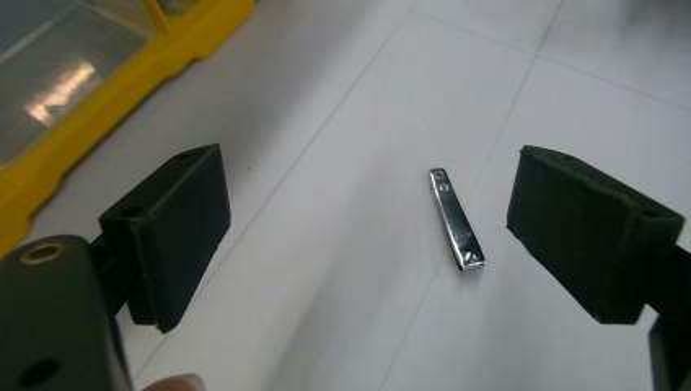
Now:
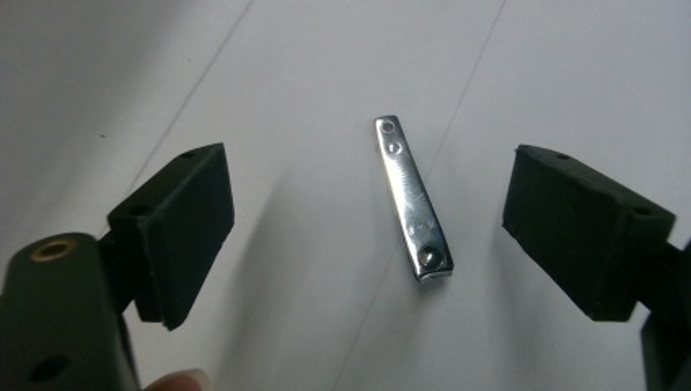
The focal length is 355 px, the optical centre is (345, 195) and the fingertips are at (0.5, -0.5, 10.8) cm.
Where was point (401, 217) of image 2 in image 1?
[448, 230]
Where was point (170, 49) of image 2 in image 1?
[294, 118]
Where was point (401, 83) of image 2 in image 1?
[447, 149]
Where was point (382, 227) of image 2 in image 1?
[435, 238]
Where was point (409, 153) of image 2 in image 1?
[453, 192]
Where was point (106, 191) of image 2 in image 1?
[249, 204]
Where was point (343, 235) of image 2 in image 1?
[407, 241]
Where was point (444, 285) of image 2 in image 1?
[478, 276]
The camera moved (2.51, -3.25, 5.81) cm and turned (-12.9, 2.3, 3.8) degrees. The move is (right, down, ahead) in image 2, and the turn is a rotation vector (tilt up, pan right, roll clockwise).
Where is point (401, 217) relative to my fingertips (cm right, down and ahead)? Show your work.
Same point in image 1: (448, 230)
Lens distortion: small
With the camera's turn undone = (448, 230) rotated by (12.9, -2.3, -3.8) degrees = (433, 143)
Shift in y = 143 - 217 = -74 px
Pixels from centre = 143 - 195 = -52 px
Depth = (focal length × move down - pixels from centre × move ahead) / shift = (355 × (-3.25) - (-52) × 5.81) / (-74) = (-1153.75 - (-302.12)) / (-74) = -851.63 / (-74) = 11.5 cm
Right of the camera = (x - centre x) × depth / focal length = (401 - 345) × 11.5 / 355 = 1.8 cm
Down from the camera = (y - centre y) × depth / focal length = (217 - 195) × 11.5 / 355 = 0.7 cm
Offset = (right, down, depth) - fingertips = (1.8, 0.7, 11.5) - (0.5, -0.5, 10.8) = (1.3, 1.2, 0.7) cm
Would closing now pinch that exact spot? maybe
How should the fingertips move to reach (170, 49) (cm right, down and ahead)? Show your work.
Same point in image 1: (294, 118)
Lens distortion: small
With the camera's turn undone = (294, 118) rotated by (12.9, -2.3, -3.8) degrees = (266, 32)
Shift in x = 266 - 170 = 96 px
Pixels from centre = 266 - 345 = -79 px
Depth = (focal length × move right - pixels from centre × move ahead) / shift = (355 × 2.51 - (-79) × 5.81) / 96 = (891.05 - (-458.99)) / 96 = 1350.04 / 96 = 14.1 cm
Right of the camera = (x - centre x) × depth / focal length = (170 - 345) × 14.1 / 355 = -7.0 cm
Down from the camera = (y - centre y) × depth / focal length = (49 - 195) × 14.1 / 355 = -5.8 cm
Offset = (right, down, depth) - fingertips = (-7.0, -5.8, 14.1) - (0.5, -0.5, 10.8) = (-7.5, -5.3, 3.3) cm
Would closing now pinch that exact spot? no
